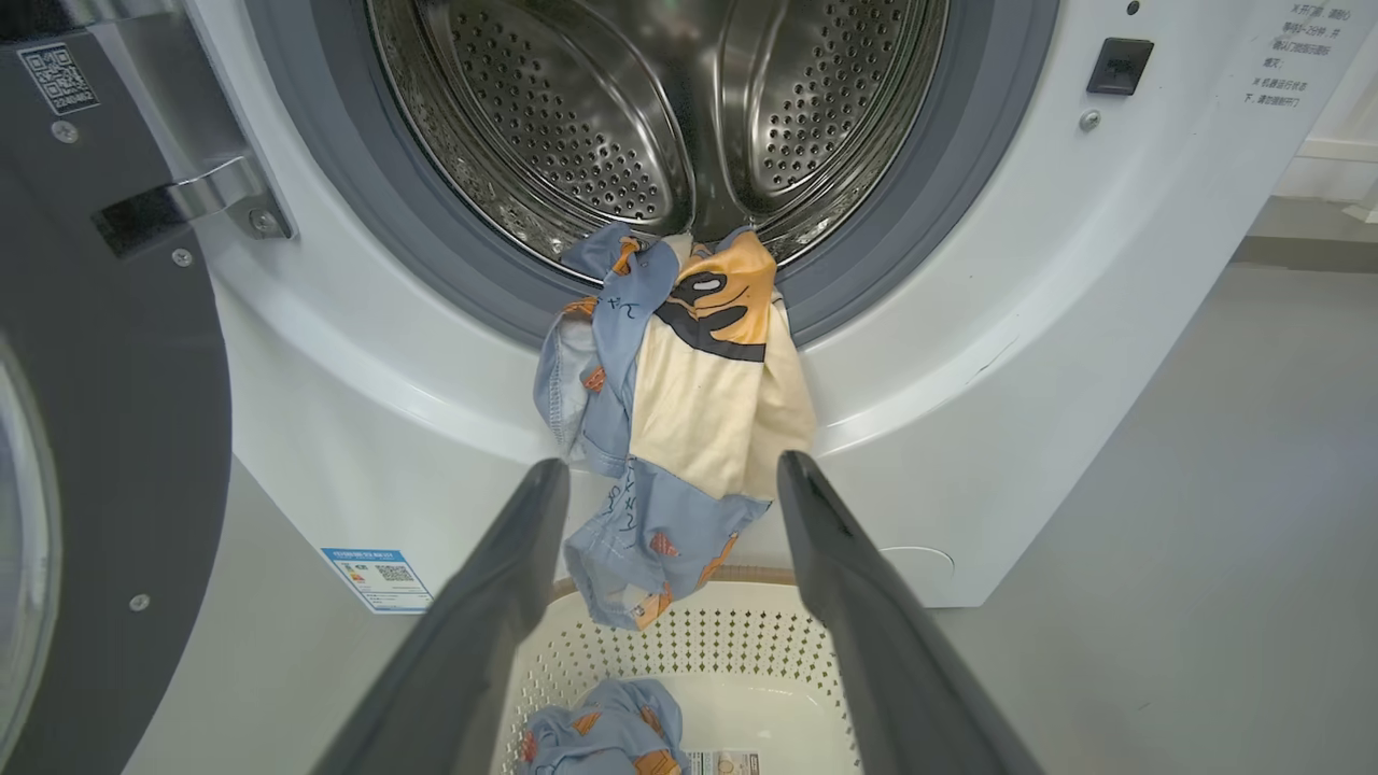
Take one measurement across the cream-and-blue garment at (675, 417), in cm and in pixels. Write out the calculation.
Actual span ≈ 20.3 cm
Opposite edges: (643, 245), (707, 579)
Span in pixels = √((707 - 643)² + (579 - 245)²) = 340 px
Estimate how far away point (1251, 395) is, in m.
0.694
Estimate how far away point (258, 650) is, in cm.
45.5
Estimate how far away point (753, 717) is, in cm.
42.5
